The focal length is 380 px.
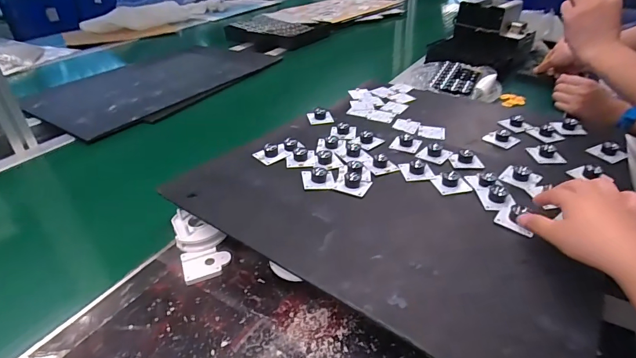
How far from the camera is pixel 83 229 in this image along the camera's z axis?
0.793 meters

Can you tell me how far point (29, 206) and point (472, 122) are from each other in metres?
0.845

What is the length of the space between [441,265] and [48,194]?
746mm

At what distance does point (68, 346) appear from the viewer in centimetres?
37.3

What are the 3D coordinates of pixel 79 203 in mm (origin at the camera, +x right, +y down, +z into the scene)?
(-492, 50, 780)

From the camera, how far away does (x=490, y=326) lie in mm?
326

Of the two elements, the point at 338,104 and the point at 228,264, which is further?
the point at 338,104

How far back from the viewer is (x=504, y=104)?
828mm

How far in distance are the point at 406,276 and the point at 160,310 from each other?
0.262 meters

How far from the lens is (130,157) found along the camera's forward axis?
825 millimetres

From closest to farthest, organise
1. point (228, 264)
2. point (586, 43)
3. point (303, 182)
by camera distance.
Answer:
1. point (228, 264)
2. point (303, 182)
3. point (586, 43)

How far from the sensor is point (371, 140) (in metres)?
0.610

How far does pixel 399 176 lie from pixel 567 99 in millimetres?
516

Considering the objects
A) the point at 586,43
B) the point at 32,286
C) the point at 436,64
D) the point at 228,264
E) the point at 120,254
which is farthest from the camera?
the point at 436,64

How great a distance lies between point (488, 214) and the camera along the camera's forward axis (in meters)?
0.458

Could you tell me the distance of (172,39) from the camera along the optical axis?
60.23 inches

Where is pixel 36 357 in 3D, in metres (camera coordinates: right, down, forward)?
(-0.271, 0.171, 0.365)

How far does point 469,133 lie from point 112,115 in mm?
712

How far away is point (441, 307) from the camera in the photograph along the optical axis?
34.1cm

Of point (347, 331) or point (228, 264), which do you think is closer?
point (347, 331)

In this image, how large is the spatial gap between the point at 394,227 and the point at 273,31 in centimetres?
103.6

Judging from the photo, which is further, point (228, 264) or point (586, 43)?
point (586, 43)

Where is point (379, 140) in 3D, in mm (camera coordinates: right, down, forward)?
(100, -62, 610)
